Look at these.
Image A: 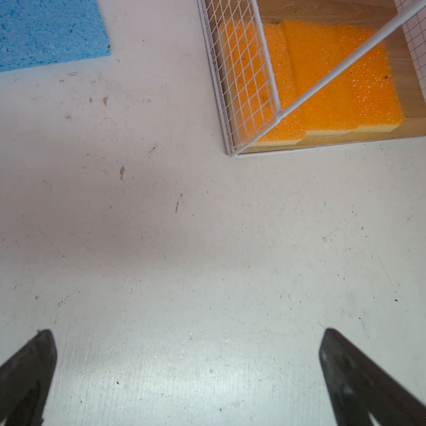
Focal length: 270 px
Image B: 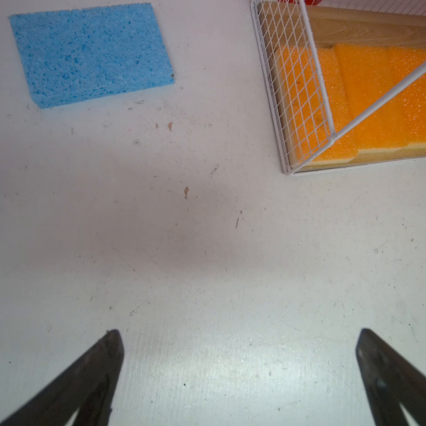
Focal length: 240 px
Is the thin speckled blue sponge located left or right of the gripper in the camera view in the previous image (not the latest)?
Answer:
left
